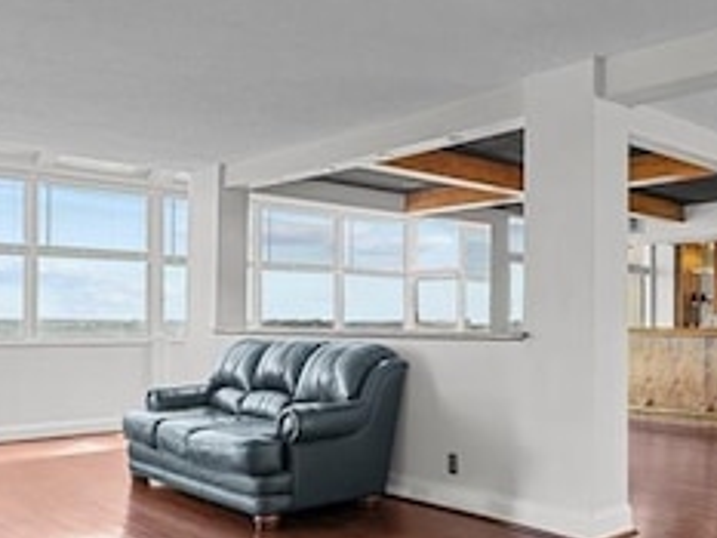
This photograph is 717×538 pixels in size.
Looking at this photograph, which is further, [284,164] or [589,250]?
[284,164]

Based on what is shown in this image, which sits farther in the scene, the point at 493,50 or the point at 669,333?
the point at 669,333

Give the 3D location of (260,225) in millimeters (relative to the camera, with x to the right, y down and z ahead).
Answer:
(-956, -441, 9876)

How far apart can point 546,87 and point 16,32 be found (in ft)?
8.44

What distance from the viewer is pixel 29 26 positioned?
4445mm

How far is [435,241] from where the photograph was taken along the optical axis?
10.9 m

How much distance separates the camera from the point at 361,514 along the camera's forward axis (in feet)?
16.4

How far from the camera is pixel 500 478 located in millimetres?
4670

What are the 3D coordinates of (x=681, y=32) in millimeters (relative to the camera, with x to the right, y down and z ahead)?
(1518, -1109, 3694)

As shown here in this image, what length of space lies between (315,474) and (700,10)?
321cm

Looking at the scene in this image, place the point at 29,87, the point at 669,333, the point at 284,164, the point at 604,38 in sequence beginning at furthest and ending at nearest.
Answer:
1. the point at 669,333
2. the point at 284,164
3. the point at 29,87
4. the point at 604,38

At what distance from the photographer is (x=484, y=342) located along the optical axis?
16.1ft

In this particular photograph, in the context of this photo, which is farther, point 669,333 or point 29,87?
point 669,333

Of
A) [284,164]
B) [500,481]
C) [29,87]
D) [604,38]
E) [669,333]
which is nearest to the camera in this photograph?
[604,38]

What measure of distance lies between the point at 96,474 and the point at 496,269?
18.8ft

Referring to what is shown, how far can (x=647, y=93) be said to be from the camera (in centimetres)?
404

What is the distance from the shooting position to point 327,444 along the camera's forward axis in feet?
16.2

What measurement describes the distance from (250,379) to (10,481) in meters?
1.83

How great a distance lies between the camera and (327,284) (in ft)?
33.6

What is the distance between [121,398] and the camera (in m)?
9.24

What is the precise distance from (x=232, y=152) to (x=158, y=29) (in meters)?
2.97

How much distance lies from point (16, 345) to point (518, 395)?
18.7 ft

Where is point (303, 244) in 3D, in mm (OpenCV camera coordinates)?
(-510, -250, 10115)
